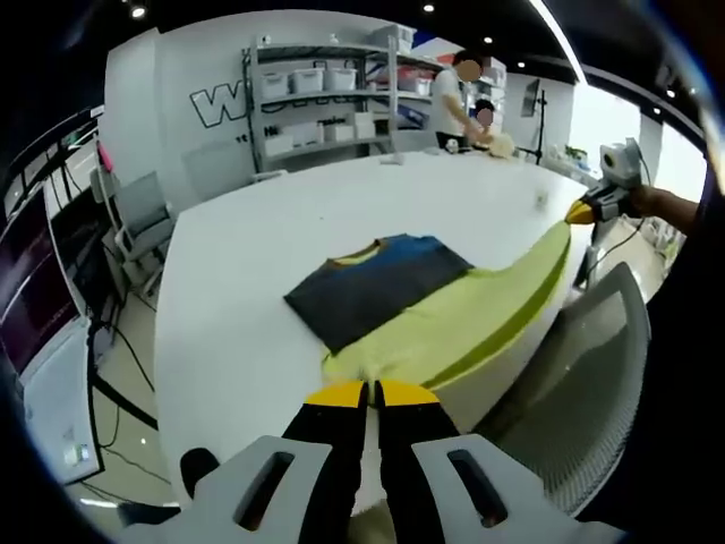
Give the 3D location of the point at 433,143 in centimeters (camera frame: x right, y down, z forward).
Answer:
(48.7, -94.6, 154.5)

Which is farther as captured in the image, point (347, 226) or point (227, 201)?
point (227, 201)

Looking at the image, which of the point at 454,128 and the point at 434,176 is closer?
the point at 434,176

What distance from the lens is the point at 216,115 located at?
69.43 inches

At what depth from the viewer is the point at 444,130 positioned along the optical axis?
154.3 centimetres

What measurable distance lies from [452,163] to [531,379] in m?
1.23

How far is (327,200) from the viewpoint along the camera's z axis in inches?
30.00

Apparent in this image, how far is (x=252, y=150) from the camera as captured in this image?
2.22m

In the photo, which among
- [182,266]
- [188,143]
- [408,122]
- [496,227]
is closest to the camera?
[182,266]

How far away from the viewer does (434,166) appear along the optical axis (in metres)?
1.13

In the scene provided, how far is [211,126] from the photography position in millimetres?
1787

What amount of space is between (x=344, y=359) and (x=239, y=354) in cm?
16.4

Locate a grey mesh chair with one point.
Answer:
[595, 346]

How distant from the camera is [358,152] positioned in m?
2.93

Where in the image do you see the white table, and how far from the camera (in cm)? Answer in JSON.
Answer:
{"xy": [245, 244], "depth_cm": 56.0}

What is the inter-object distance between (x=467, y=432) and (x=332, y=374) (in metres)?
0.18

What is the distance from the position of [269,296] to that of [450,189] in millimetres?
731

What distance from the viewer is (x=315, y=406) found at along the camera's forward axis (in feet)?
0.28

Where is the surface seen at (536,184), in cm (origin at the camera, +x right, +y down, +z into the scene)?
(91.6, -47.5, 100.3)
